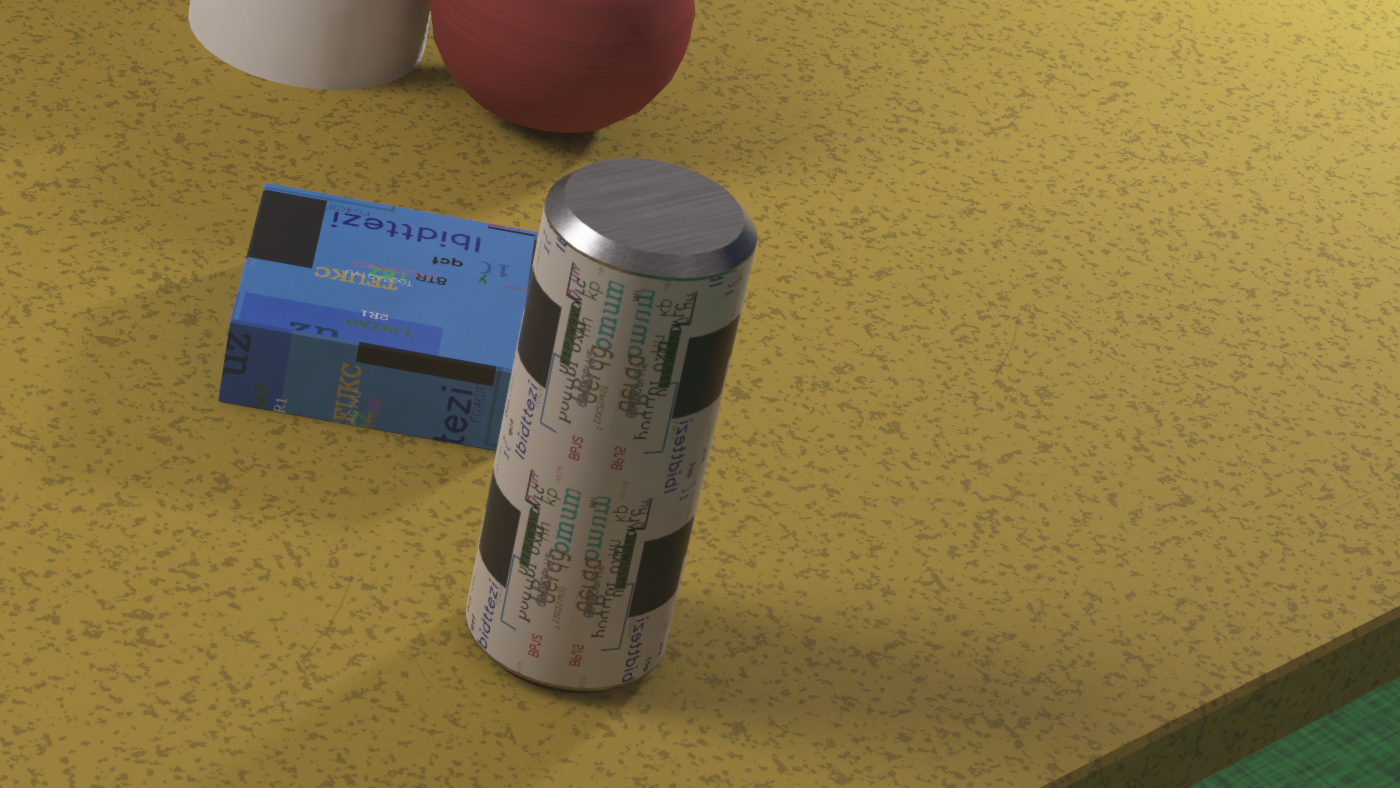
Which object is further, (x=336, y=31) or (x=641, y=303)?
(x=336, y=31)

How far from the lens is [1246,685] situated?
3.853ft

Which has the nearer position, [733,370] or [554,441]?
[554,441]

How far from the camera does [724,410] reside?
4.069 ft

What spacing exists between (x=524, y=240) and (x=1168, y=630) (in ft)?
0.71

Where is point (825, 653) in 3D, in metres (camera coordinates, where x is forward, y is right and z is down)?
(1.150, 0.033, 0.069)

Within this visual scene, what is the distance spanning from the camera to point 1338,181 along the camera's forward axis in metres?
1.43

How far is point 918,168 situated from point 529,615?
1.082 feet

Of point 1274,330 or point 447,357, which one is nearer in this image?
point 447,357

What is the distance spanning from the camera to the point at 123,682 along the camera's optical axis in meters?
1.08

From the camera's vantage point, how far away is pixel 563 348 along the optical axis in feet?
3.48

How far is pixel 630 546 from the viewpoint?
108.6 cm

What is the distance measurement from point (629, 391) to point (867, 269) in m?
0.27

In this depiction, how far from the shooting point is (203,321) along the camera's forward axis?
1.23 meters

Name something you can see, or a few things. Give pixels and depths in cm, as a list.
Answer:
- can (608, 422): 106.4 cm

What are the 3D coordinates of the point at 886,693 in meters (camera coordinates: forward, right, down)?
(1.140, 0.049, 0.079)

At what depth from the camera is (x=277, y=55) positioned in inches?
52.97

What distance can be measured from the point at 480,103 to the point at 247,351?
184 mm
